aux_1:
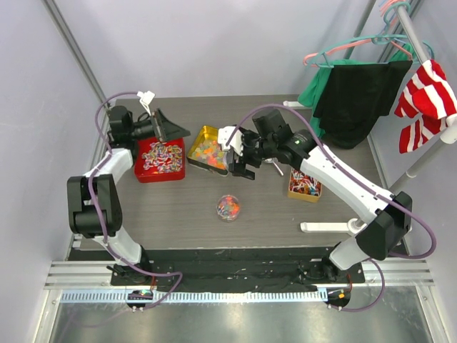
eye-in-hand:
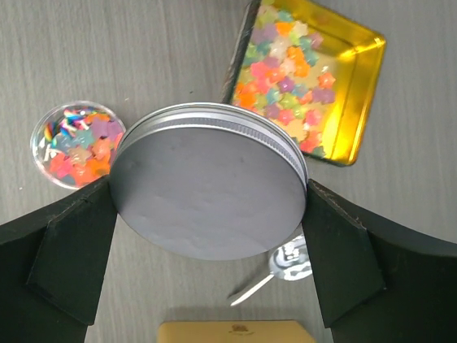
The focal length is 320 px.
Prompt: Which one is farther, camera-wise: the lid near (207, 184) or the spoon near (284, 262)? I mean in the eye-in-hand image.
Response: the spoon

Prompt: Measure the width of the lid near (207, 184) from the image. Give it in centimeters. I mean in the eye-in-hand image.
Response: 7.7 centimetres

